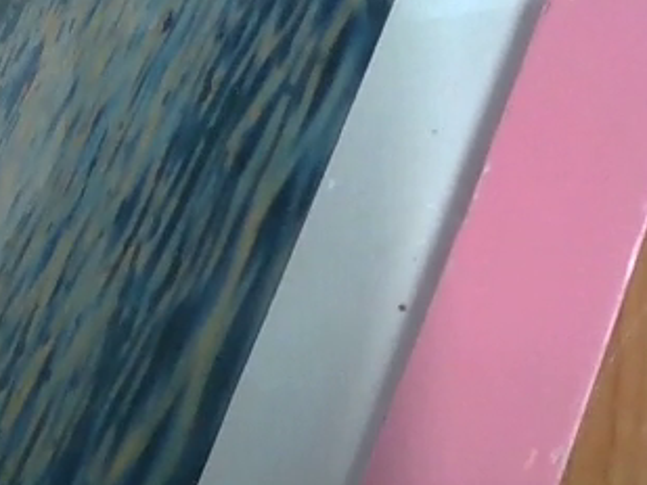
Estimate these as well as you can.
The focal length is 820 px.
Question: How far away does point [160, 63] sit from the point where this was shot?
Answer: It's about 120 mm away.

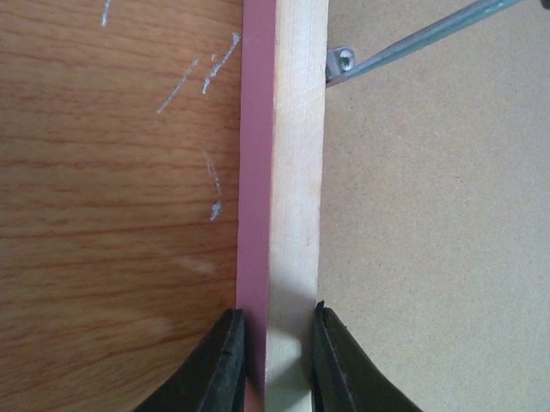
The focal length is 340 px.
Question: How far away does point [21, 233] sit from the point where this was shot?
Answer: It's about 73 mm away.

